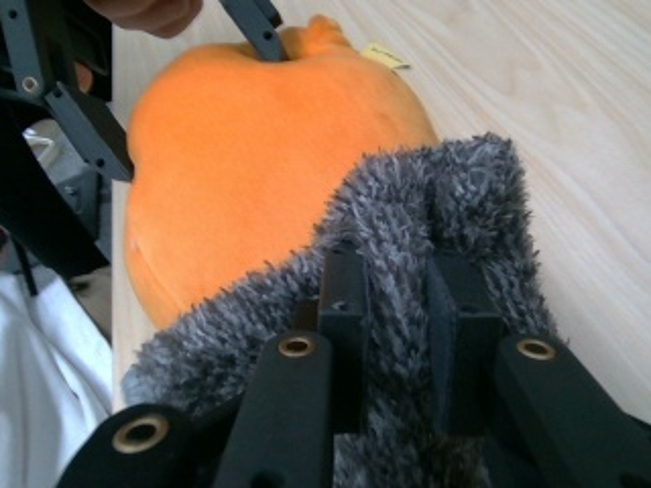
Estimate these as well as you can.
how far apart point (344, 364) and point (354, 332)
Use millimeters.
6 millimeters

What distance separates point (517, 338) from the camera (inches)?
2.8 inches

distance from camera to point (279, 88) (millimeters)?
138 millimeters

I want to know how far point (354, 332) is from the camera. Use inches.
2.9 inches

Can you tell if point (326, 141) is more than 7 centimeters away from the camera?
yes

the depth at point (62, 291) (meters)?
0.345 meters

